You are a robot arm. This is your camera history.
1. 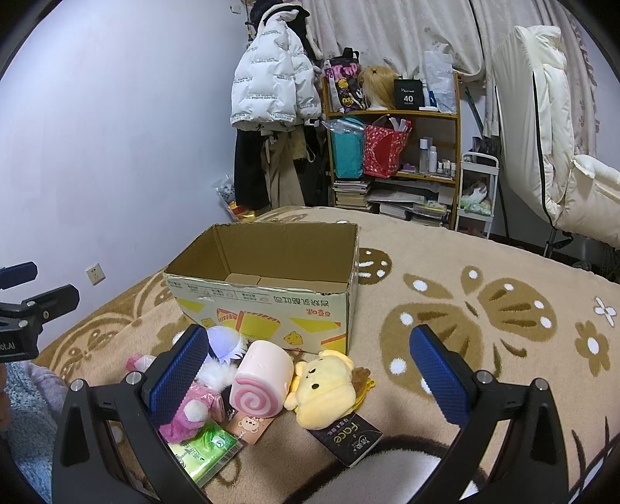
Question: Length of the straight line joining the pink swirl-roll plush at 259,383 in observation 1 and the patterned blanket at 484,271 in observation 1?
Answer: In the real scene, the pink swirl-roll plush at 259,383 in observation 1 and the patterned blanket at 484,271 in observation 1 are separated by 43.2 centimetres, point to point.

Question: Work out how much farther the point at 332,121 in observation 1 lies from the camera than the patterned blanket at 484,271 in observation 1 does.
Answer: Relative to the camera, the point at 332,121 in observation 1 is deeper than the patterned blanket at 484,271 in observation 1 by 71.5 centimetres.

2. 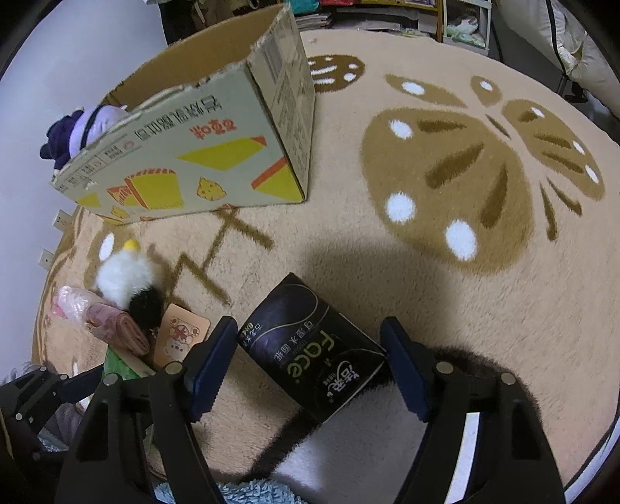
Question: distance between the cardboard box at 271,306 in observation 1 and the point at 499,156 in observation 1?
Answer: The distance from the cardboard box at 271,306 in observation 1 to the point at 499,156 in observation 1 is 124.0 centimetres.

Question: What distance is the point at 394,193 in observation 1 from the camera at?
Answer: The camera's distance to the point at 394,193 in observation 1 comes out to 119.9 centimetres.

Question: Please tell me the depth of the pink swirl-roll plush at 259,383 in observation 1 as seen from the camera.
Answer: Seen from the camera, the pink swirl-roll plush at 259,383 in observation 1 lies at a depth of 18.4 centimetres.

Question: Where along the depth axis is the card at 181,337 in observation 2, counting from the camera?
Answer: The card at 181,337 in observation 2 lies at roughly 14.6 centimetres from the camera.

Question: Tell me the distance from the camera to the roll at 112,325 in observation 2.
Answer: Looking through the camera, the roll at 112,325 in observation 2 is about 11.9 centimetres away.

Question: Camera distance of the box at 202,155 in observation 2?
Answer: The camera is separated from the box at 202,155 in observation 2 by 11.7 centimetres.

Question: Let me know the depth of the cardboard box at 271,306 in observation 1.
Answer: From the lens, the cardboard box at 271,306 in observation 1 is about 24.7 centimetres away.

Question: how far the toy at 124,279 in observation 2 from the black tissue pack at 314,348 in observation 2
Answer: A straight line from the toy at 124,279 in observation 2 to the black tissue pack at 314,348 in observation 2 would be 14.1 centimetres long.

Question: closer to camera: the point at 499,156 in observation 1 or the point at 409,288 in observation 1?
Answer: Of the point at 499,156 in observation 1 and the point at 409,288 in observation 1, the shallower in depth is the point at 409,288 in observation 1.

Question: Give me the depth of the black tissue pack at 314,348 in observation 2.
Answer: The black tissue pack at 314,348 in observation 2 has a depth from the camera of 10.4 centimetres.

